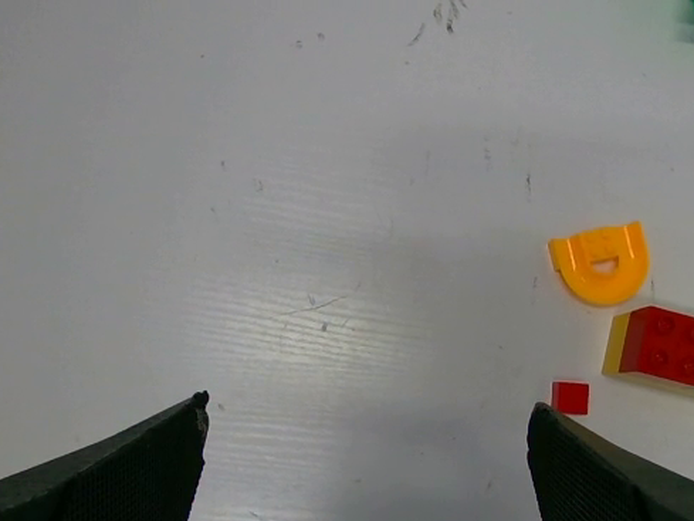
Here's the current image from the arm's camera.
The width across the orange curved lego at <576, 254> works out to 47 mm.
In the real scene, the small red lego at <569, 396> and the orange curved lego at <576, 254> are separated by 74 mm, point to point.
